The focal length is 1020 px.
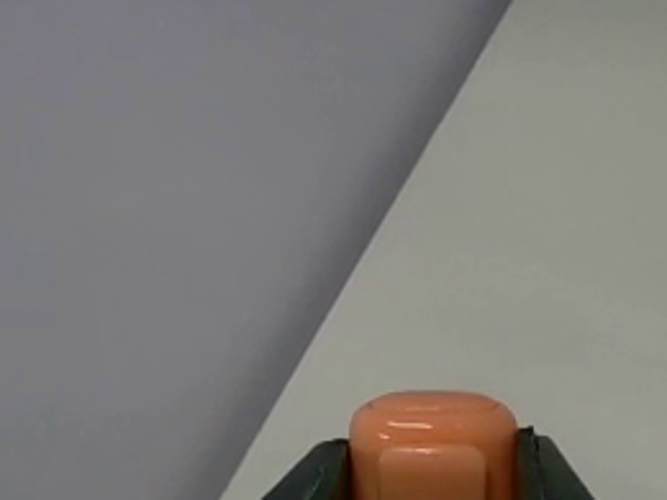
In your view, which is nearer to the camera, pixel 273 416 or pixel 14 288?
pixel 14 288

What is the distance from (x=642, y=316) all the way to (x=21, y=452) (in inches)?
13.70

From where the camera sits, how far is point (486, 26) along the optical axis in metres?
0.684

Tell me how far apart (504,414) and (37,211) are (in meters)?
0.463

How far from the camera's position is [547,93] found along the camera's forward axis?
0.597m

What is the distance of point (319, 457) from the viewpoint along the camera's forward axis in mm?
137

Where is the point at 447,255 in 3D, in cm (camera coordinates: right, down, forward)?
(6.6, 0.3, 58.3)

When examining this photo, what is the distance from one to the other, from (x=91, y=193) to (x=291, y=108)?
0.129 metres

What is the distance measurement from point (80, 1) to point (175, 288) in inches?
6.45

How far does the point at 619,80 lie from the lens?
55.6cm

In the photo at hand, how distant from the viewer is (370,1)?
638 millimetres

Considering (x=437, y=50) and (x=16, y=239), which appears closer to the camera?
(x=16, y=239)

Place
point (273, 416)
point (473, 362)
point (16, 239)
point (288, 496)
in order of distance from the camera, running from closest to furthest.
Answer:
point (288, 496)
point (473, 362)
point (16, 239)
point (273, 416)

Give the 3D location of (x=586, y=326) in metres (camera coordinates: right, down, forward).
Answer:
(0.121, 0.037, 0.477)

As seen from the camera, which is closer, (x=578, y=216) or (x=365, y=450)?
(x=365, y=450)

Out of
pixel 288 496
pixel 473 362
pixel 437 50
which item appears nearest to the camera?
pixel 288 496

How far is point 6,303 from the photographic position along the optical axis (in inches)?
22.13

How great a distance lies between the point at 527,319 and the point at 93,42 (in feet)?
0.880

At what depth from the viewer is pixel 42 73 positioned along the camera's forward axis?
0.550 metres

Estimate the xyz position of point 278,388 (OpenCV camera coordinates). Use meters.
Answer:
(-0.034, 0.089, 0.656)

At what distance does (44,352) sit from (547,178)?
0.957 ft

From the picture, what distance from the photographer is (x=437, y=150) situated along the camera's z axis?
64.7 centimetres

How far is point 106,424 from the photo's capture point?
0.603 meters
